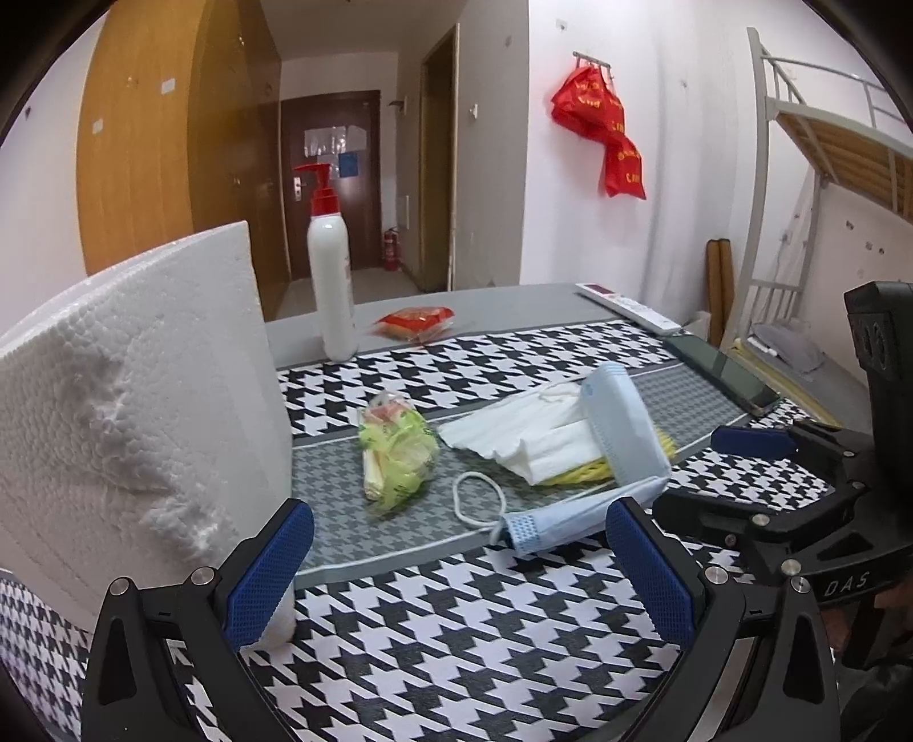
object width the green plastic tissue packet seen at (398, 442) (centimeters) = 4.6
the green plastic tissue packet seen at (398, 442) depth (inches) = 7.7
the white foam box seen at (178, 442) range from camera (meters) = 0.076
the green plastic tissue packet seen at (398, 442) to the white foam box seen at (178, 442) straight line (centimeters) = 13.0
